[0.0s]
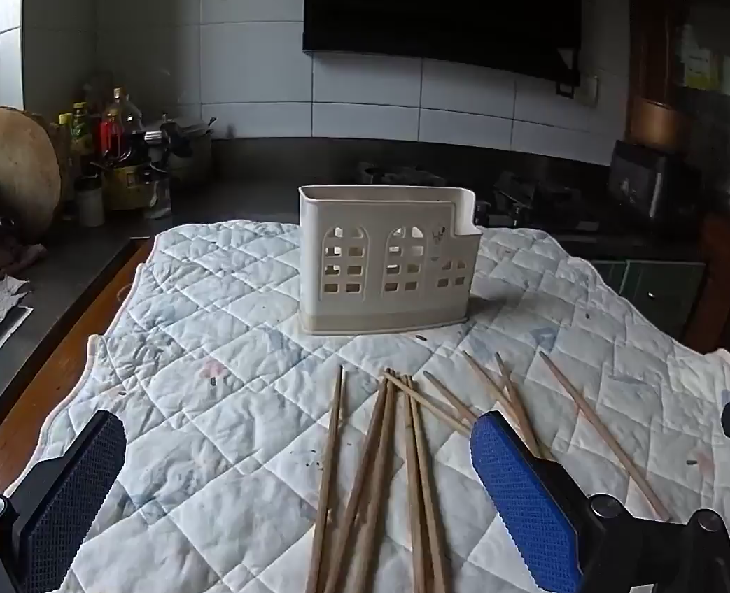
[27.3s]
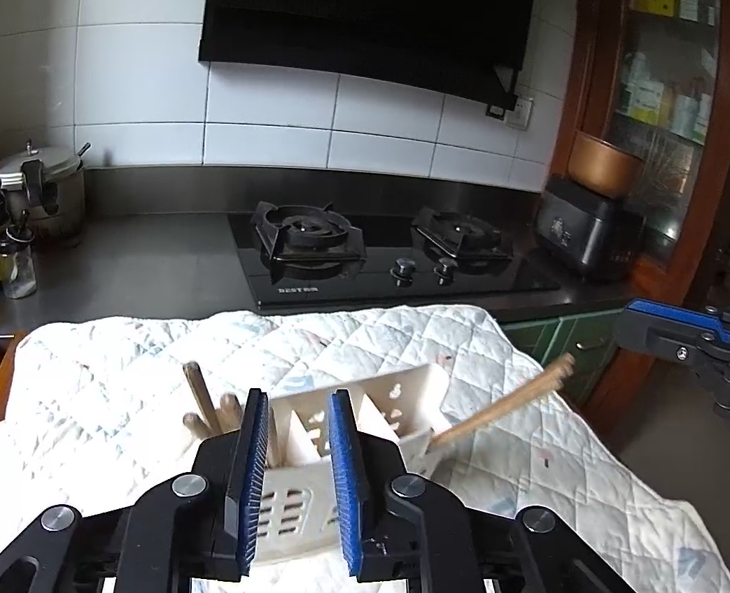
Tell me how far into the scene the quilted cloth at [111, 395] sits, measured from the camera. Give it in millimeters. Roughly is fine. about 418mm
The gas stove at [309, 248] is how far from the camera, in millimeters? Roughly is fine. about 875mm
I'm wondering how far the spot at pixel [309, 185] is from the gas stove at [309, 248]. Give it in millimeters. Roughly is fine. about 300mm
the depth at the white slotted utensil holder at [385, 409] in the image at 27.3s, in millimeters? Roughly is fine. about 356mm
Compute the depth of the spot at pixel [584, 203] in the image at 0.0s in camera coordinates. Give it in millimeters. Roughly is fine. about 1171mm
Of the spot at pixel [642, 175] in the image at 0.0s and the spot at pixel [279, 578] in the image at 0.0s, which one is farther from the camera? the spot at pixel [642, 175] in the image at 0.0s
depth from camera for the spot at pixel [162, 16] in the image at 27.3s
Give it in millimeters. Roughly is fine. about 755mm
